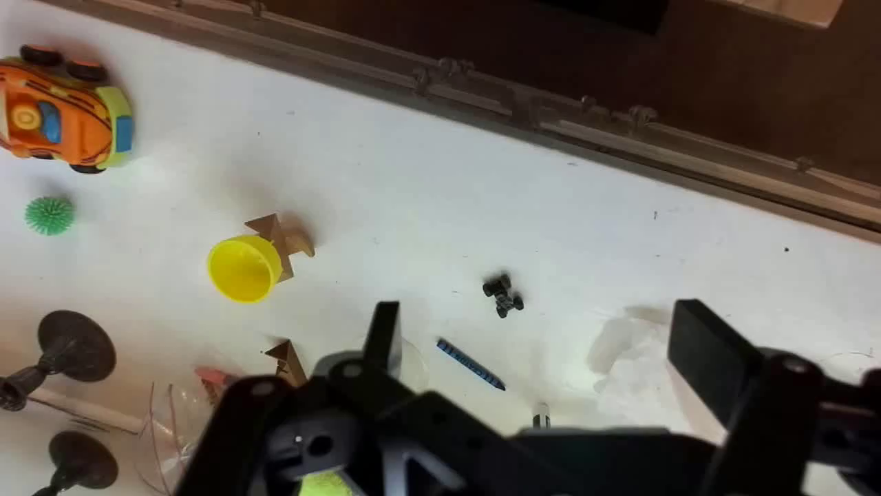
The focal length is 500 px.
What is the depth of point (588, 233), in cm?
44.8
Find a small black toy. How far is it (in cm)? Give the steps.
Pixel: (502, 295)
Endpoints: (492, 276), (511, 309)
Span in pixels = sqrt((511 - 492)**2 + (309 - 276)**2) = 38 px
Actual span ~ 3.5 cm
Distance = focal length * actual span / span in pixels = 500 * 3.5 / 38 = 46.1 cm
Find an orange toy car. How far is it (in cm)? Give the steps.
Pixel: (68, 116)
Endpoints: (67, 58), (67, 163)
Span in pixels = 163 - 58 = 105 px
Actual span ~ 9.1 cm
Distance = focal length * actual span / span in pixels = 500 * 9.1 / 105 = 43.3 cm
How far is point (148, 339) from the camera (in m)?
0.568
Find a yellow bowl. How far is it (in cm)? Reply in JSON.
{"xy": [241, 269], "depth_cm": 44.6}
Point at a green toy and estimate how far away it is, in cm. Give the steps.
Pixel: (49, 215)
Endpoints: (48, 195), (52, 236)
Span in pixels = sqrt((52 - 48)**2 + (236 - 195)**2) = 41 px
Actual span ~ 4.0 cm
Distance = focal length * actual span / span in pixels = 500 * 4.0 / 41 = 48.8 cm
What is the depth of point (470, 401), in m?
0.533
